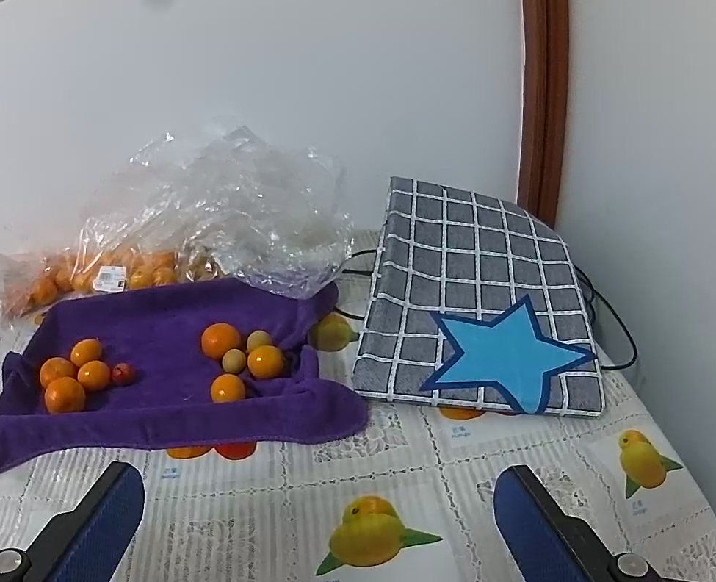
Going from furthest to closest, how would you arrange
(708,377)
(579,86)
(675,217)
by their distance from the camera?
(579,86), (675,217), (708,377)

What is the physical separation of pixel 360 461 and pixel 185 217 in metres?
0.42

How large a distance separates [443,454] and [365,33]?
0.55m

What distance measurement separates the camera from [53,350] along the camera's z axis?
45.4cm

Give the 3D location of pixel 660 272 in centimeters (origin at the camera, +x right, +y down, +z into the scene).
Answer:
(36.7, -3.3, 46.0)

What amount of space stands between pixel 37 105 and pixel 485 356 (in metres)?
0.70

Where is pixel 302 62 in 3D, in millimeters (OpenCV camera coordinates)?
(-72, -326, 582)

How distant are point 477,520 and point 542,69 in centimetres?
61.6

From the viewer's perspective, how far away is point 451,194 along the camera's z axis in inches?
23.27

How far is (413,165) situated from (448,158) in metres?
0.06

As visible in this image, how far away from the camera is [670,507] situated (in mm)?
280

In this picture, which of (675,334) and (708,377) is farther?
(675,334)

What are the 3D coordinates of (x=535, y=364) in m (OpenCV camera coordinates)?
(0.170, 0.066, 0.404)

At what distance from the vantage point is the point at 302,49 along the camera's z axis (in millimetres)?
573

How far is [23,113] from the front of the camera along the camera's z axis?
0.52m

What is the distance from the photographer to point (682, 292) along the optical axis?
1.388 ft

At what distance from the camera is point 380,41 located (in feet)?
1.91

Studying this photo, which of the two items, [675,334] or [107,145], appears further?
[107,145]

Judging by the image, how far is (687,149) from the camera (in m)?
0.38

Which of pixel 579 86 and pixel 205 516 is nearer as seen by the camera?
pixel 205 516

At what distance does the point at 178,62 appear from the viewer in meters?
0.55

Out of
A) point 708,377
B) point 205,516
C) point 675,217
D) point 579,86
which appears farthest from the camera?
point 579,86

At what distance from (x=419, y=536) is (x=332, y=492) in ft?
0.25
